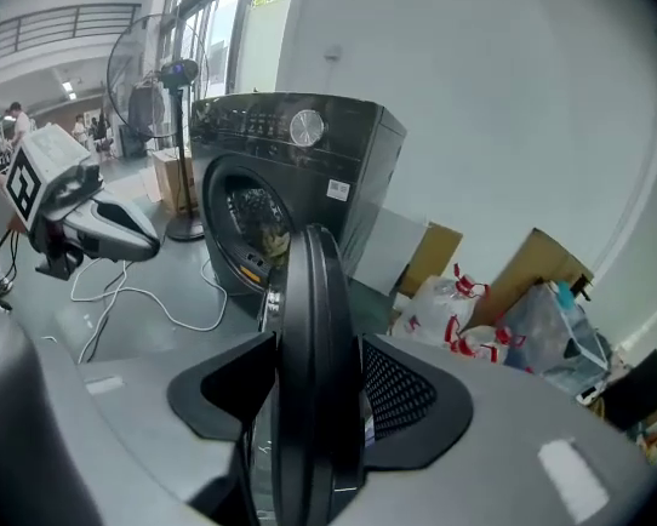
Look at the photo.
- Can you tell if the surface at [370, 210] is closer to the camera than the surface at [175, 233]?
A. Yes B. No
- A
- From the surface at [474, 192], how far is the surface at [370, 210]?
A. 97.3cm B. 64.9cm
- B
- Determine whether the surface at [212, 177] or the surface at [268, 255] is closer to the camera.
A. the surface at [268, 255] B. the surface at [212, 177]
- B
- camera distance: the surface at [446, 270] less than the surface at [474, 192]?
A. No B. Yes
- A
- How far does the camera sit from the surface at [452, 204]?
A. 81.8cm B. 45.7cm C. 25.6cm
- A
